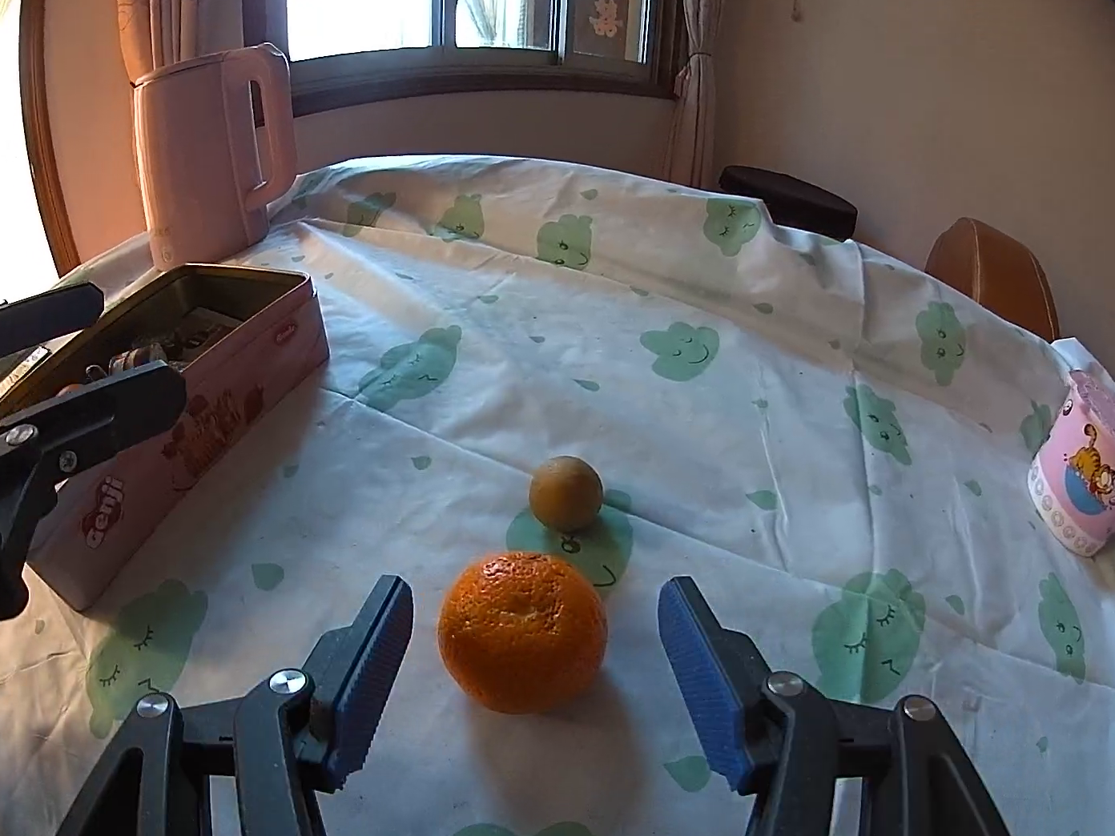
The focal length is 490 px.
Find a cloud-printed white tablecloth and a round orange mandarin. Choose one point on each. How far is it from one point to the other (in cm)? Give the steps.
Cloud-printed white tablecloth: pixel (688, 434), depth: about 21.3 cm
Round orange mandarin: pixel (524, 630), depth: about 11.3 cm
Gap across the image: about 8.8 cm
Depth gap = 21.3 - 11.3 = 10.0 cm
Total distance = sqrt(gap across the image^2 + depth gap^2) = sqrt(8.8^2 + 10.0^2) = 13.3 cm
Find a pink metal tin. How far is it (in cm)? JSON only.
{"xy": [191, 418], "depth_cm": 17.3}
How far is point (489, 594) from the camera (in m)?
0.120
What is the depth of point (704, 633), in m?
0.090
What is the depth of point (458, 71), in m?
1.102
